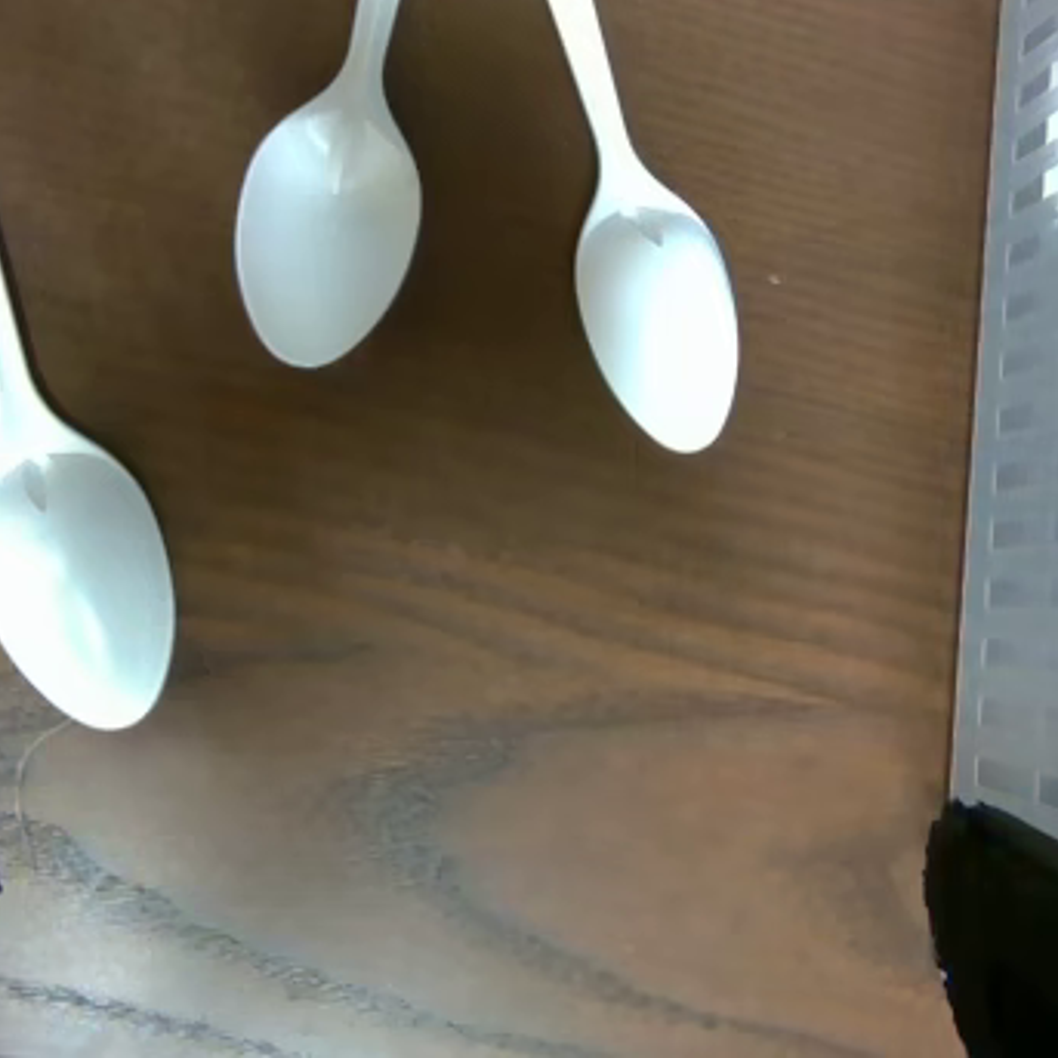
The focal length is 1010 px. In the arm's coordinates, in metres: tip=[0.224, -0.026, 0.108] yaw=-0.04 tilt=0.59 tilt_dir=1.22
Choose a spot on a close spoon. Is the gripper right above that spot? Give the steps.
Close spoon: pixel (60, 532)
Where the gripper would land: (332, 719)
Gap right in the picture ≈ -0.055 m
Gap up in the picture ≈ 0.038 m
Picture right, in the arm's axes = (cos(yaw), sin(yaw)) = (cos(-0.04), sin(-0.04)) = (0.999, -0.040)
Picture up, in the arm's axes = (-sin(yaw), cos(yaw)) = (0.040, 0.999)
Move = gap right × picture right + gap up × picture up = -0.055 × (0.999, -0.040) + 0.038 × (0.040, 0.999) = (-0.053, 0.040) m
Goal = tip + move = (0.224, -0.026) + (-0.053, 0.040) = (0.171, 0.014) m
Distance to move = √((-0.053)² + 0.040²) = 0.066 m
Lined up (within 0.02 m)? 0.066 ≥ 0.02, so no
